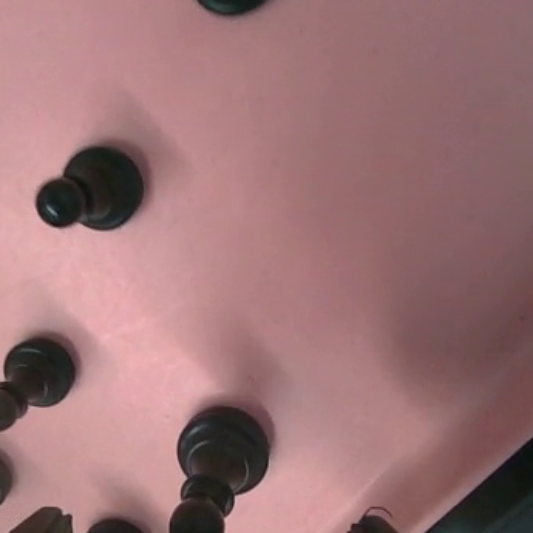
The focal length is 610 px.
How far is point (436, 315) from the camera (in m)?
0.11
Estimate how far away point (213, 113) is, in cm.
10.8
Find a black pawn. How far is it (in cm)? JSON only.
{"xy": [40, 371], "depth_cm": 12.8}
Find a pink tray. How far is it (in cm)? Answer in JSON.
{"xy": [420, 212], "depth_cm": 10.5}
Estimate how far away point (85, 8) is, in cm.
10.7
